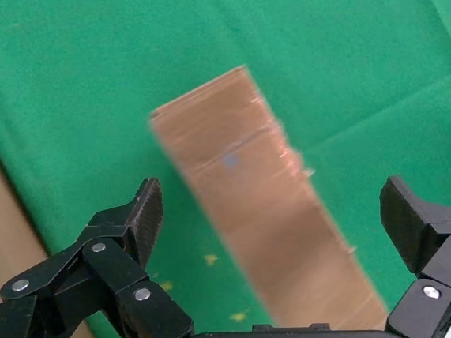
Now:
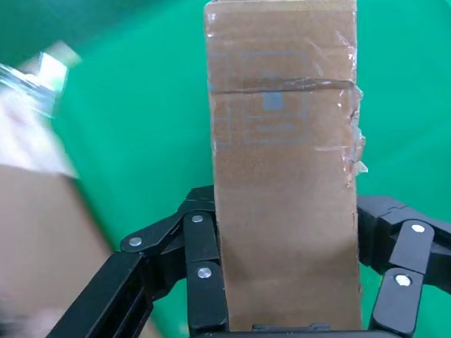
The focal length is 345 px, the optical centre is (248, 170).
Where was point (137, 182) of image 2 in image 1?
[64, 137]
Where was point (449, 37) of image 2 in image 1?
[416, 9]
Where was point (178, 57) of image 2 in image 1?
out of view
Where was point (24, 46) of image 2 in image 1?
out of view
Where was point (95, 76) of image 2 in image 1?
[16, 7]
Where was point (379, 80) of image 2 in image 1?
[342, 47]
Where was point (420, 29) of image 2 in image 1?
out of view
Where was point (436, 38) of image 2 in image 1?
[403, 8]
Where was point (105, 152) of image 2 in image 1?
[25, 100]
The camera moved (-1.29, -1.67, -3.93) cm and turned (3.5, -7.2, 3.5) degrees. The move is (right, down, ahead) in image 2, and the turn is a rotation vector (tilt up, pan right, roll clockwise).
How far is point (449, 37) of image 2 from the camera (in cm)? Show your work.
Same point in image 1: (416, 9)
Lens distortion: small
Without the rotation = (416, 9) rotated by (-3.5, 7.2, -3.5) degrees = (457, 12)
Disparity in y = 12 - 37 = -25 px
Pixels from centre = 12 - 170 = -158 px
Depth = (focal length * move down - pixels from centre * move ahead) / disparity = (345 * (-1.67) - (-158) * (-3.93)) / (-25) = (-576.15 - 620.94) / (-25) = -1197.09 / (-25) = 47.9 cm
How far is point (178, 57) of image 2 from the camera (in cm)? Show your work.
Same point in image 1: out of view, so can't triangulate
Depth ≈ 45.4 cm
